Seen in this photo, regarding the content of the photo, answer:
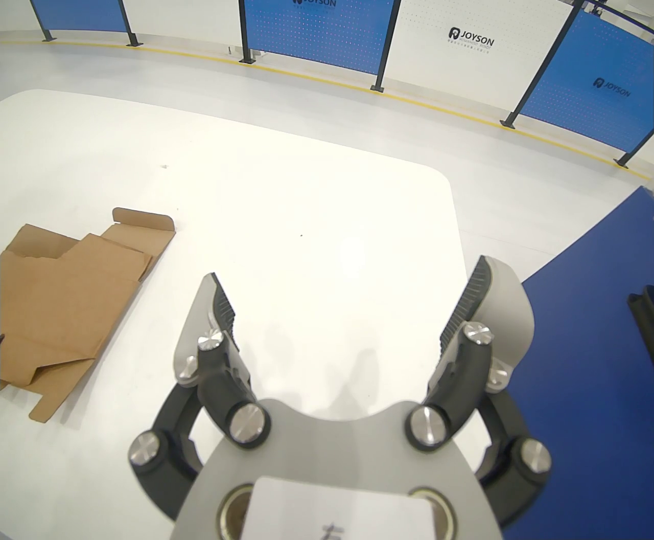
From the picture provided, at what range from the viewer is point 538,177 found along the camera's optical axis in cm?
205.7

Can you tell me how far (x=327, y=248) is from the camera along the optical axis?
325mm

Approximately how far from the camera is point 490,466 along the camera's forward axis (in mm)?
67

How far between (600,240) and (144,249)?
57.0 cm

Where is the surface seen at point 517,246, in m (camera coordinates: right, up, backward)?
(1.136, 0.082, -1.511)

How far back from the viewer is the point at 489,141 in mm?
2317

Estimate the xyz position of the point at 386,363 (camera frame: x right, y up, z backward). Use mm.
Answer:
(52, -104, -246)

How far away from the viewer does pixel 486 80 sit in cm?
232.0

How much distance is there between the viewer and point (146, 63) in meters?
2.458

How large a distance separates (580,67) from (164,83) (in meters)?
3.845

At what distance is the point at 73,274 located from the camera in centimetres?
23.2

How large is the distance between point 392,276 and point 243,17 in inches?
137.56

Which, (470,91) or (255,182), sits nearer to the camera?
(255,182)

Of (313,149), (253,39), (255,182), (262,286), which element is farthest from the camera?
(253,39)

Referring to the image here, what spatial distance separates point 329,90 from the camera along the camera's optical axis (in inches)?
100.20

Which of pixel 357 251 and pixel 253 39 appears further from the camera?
pixel 253 39

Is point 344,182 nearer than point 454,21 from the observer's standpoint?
Yes

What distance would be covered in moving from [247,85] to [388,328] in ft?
9.690

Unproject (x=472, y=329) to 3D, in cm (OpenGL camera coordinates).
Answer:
(4.2, -2.1, -7.4)

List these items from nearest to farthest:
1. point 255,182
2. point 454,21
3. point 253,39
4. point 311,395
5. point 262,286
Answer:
point 311,395
point 262,286
point 255,182
point 454,21
point 253,39

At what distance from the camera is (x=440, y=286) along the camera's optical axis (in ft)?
1.031

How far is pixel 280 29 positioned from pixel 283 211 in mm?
3174

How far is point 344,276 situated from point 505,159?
2.553 metres
